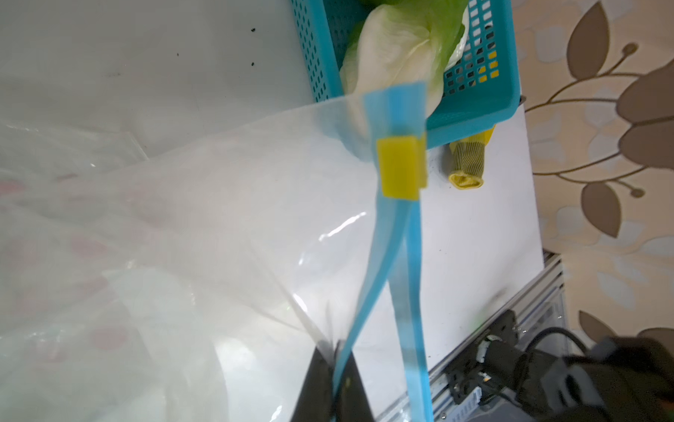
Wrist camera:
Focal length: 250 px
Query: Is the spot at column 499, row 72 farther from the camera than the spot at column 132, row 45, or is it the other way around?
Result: the spot at column 499, row 72
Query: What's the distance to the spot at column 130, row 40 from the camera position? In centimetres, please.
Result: about 22.0cm
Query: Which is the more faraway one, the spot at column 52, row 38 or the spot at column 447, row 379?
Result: the spot at column 447, row 379
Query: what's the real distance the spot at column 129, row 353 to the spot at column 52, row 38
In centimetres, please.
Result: about 25.7cm
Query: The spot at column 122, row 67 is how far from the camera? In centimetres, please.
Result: about 21.8cm
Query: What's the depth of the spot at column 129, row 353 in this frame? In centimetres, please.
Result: about 22.5cm
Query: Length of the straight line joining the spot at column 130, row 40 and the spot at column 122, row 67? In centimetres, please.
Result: about 2.4cm
